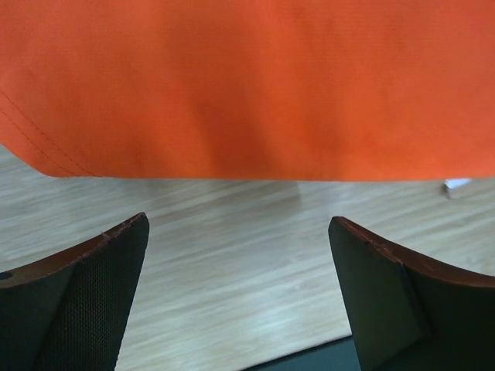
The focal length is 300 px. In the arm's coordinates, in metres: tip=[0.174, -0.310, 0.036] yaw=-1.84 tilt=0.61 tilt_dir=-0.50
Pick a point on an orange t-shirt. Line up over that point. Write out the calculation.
Orange t-shirt: pixel (230, 89)
Going straight down, the gripper lands at: (235, 208)
Offset right in the image ≈ -0.003 m
Offset up in the image ≈ 0.063 m
Image right, in the arm's axes = (cos(yaw), sin(yaw)) = (cos(-1.84), sin(-1.84)) = (-0.266, -0.964)
Image up, in the arm's axes = (-sin(yaw), cos(yaw)) = (0.964, -0.266)
Move = offset right × image right + offset up × image up = -0.003 × (-0.266, -0.964) + 0.063 × (0.964, -0.266) = (0.062, -0.014) m
Target = tip + move = (0.174, -0.310) + (0.062, -0.014) = (0.236, -0.324) m
Distance to move = √(0.062² + (-0.014)²) = 0.064 m
Already lined up (within 0.02 m)? 0.064 ≥ 0.02, so no
